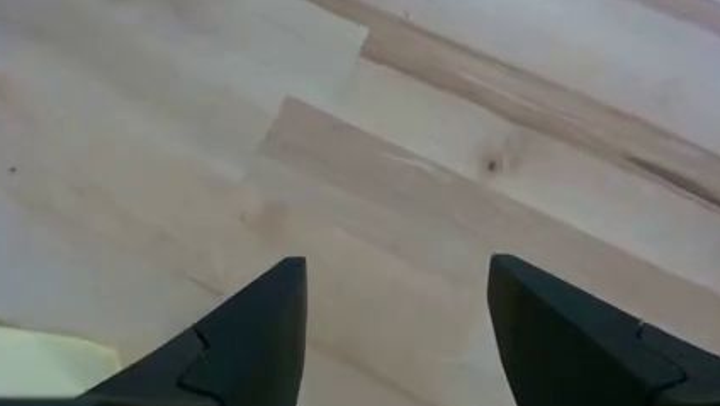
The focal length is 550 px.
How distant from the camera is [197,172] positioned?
23.3 cm

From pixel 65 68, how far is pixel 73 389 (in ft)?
0.437

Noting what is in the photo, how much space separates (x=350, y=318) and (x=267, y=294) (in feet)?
0.482

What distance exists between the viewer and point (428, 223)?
0.773ft

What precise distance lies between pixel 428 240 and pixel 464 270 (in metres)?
0.020

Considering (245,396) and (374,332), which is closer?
(245,396)

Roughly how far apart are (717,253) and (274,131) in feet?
0.658

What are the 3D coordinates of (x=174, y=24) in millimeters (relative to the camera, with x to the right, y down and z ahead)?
(-82, -79, 243)

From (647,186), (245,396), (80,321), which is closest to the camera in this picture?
(245,396)

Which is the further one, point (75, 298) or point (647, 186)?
point (647, 186)

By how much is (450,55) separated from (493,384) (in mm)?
143

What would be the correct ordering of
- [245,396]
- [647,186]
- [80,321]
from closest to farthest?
[245,396] < [80,321] < [647,186]

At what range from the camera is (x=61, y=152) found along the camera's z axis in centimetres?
23.1

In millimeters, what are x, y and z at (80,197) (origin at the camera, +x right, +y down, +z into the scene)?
(-116, -2, 228)

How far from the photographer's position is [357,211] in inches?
9.24

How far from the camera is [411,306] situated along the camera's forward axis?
230 millimetres

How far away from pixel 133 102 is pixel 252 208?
0.069 metres

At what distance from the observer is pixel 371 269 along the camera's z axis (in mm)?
231

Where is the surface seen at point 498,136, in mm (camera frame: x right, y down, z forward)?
(61, -29, 244)

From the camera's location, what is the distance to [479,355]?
8.98 inches

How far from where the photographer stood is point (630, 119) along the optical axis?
249mm

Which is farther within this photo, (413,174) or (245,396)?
(413,174)

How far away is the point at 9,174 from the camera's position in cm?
22.8
